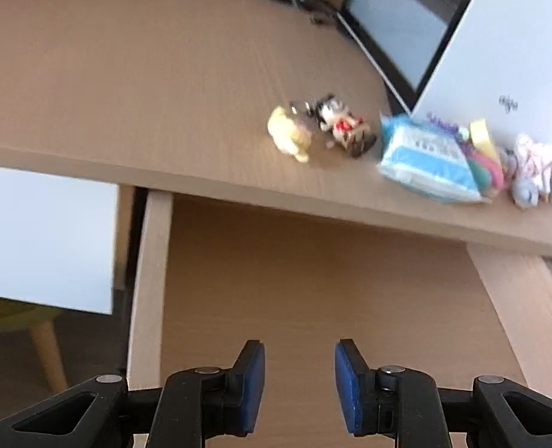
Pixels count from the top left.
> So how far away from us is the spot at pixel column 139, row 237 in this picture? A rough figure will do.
The depth is 34 cm.
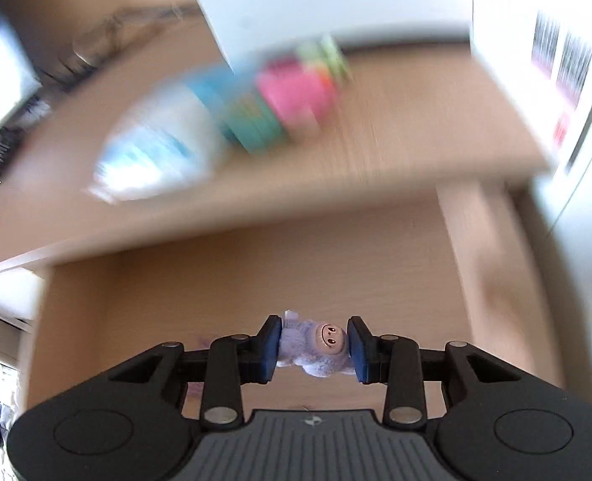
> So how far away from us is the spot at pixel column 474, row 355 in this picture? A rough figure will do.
The depth is 8 cm.
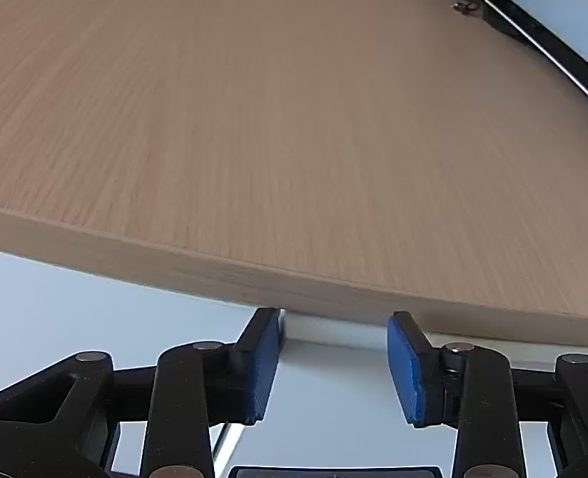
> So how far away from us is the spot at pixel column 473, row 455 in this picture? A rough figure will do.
The depth is 7 cm.
